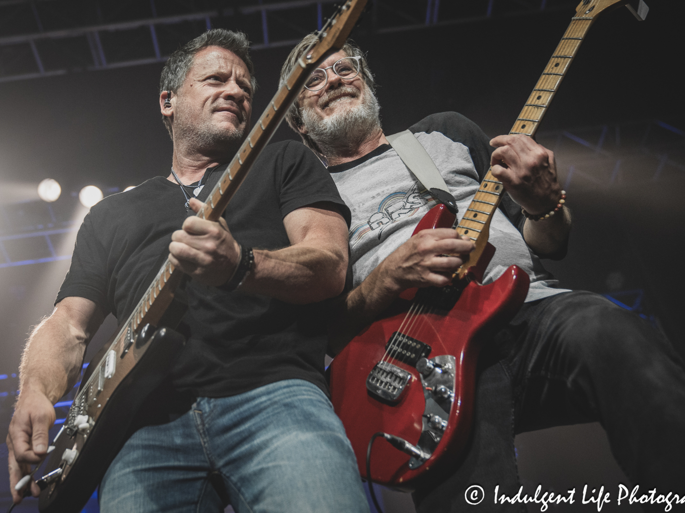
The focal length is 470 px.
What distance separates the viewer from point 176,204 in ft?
6.86

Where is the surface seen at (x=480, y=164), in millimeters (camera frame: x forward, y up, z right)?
(2411, 473, 707)

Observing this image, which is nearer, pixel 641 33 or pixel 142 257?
pixel 142 257

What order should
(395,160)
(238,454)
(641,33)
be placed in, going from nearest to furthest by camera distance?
(238,454) → (395,160) → (641,33)

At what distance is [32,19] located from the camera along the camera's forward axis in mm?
5716

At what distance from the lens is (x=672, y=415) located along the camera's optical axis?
3.84 feet

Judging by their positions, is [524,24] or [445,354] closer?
[445,354]

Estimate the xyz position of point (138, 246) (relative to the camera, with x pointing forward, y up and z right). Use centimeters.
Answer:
(198, 4, -87)

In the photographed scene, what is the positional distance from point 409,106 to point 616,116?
2.86 metres

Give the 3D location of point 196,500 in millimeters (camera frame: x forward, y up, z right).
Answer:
(1416, -741, -445)

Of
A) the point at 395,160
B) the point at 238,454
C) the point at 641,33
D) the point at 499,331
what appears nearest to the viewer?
the point at 238,454

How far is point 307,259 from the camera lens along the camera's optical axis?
1.54 metres

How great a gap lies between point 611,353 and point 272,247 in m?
1.18

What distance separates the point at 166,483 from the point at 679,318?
6.75 metres

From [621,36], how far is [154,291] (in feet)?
22.1

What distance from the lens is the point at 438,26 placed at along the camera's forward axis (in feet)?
20.0

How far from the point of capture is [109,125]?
6316 millimetres

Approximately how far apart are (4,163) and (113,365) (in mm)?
6296

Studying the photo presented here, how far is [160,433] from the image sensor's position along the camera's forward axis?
1.47 m

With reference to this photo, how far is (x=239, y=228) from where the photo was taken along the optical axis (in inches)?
71.9

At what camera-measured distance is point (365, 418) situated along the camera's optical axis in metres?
1.64

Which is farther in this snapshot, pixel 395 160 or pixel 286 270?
pixel 395 160

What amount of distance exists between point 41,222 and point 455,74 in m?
6.26
